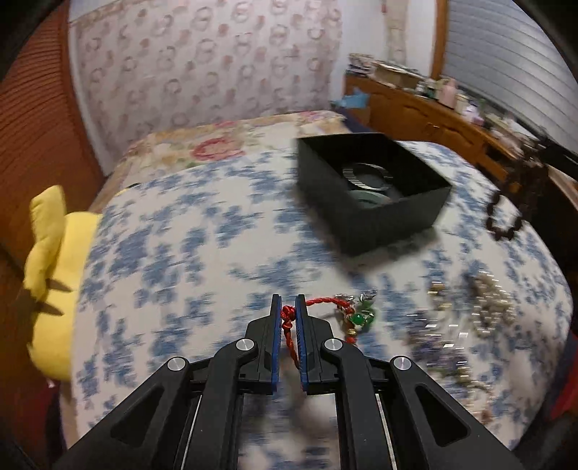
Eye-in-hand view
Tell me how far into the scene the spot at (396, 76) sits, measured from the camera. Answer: 1.185 metres
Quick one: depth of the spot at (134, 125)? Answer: 1.386 metres
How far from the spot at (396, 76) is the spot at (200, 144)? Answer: 1.512 metres
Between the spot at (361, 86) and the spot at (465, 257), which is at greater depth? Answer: The spot at (361, 86)
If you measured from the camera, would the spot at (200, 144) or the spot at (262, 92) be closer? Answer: The spot at (200, 144)
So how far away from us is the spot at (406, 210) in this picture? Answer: 0.165 metres
